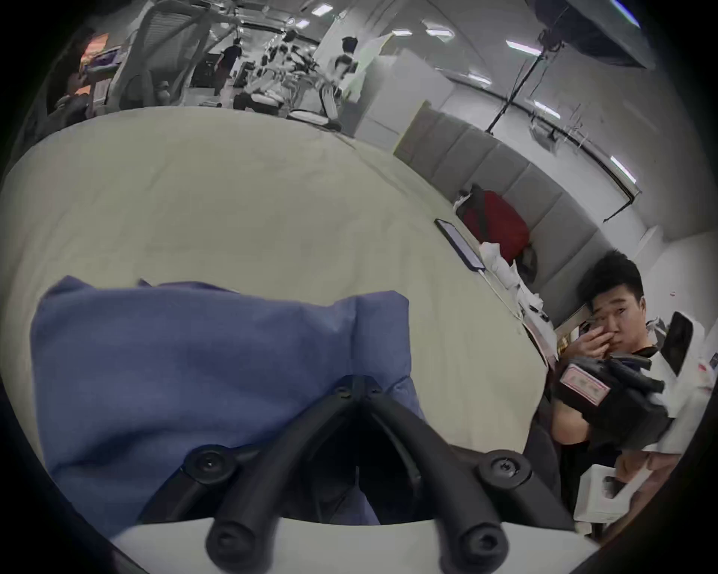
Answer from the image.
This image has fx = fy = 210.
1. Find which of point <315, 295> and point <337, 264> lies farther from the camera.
point <337, 264>
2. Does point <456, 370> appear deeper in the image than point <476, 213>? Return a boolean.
False
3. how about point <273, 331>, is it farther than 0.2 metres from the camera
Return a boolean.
False
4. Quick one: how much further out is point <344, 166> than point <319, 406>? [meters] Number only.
0.344
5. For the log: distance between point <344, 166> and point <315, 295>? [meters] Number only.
0.379
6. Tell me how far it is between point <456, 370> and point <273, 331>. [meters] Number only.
0.170
